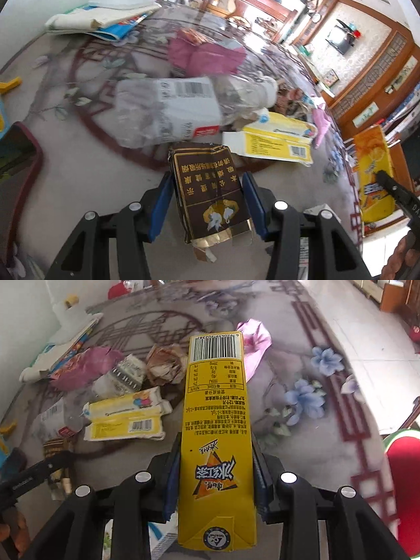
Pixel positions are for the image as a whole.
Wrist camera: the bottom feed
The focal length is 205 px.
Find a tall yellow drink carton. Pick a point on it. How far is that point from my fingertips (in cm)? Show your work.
Where the fingertips would meet: pixel (217, 445), depth ≈ 12.9 cm
Tall yellow drink carton: pixel (216, 431), depth ≈ 10.1 cm
Forward = object depth - fingertip depth = 10.1 - 12.9 = -2.8 cm
Right of the fingertips ≈ -0.1 cm
Down from the fingertips ≈ -1.6 cm
Total distance = sqrt(forward^2 + right^2 + down^2) = sqrt((-2.8)^2 + (-0.1)^2 + (-1.6)^2) = 3.2 cm
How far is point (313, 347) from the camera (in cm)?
31.1
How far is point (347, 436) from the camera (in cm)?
20.1
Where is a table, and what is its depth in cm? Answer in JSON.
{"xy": [284, 364], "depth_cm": 29.7}
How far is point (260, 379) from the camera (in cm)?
28.6
